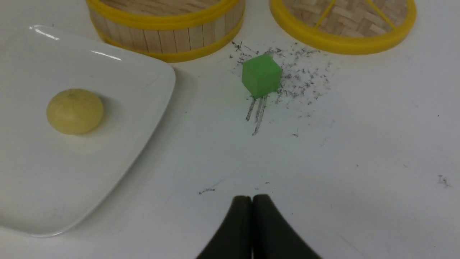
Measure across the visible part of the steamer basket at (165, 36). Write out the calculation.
Actual size ≈ 18.9 cm
Edge pixels: (96, 31), (238, 31)
Apparent size = 238 − 96 = 142 px
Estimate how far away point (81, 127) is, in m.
0.332
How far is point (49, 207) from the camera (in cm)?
30.8
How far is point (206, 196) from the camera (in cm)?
32.8
